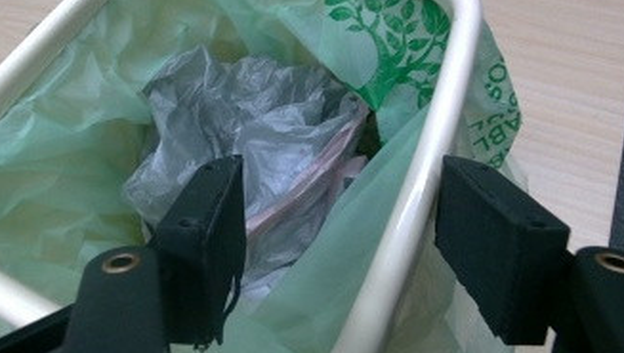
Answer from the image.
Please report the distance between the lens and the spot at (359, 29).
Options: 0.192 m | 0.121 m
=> 0.192 m
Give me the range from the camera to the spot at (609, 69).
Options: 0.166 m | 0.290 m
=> 0.290 m
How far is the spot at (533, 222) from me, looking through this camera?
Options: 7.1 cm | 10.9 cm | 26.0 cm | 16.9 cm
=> 7.1 cm
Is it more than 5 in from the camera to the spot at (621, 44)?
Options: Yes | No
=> Yes
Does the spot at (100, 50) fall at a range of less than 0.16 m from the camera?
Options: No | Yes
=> No
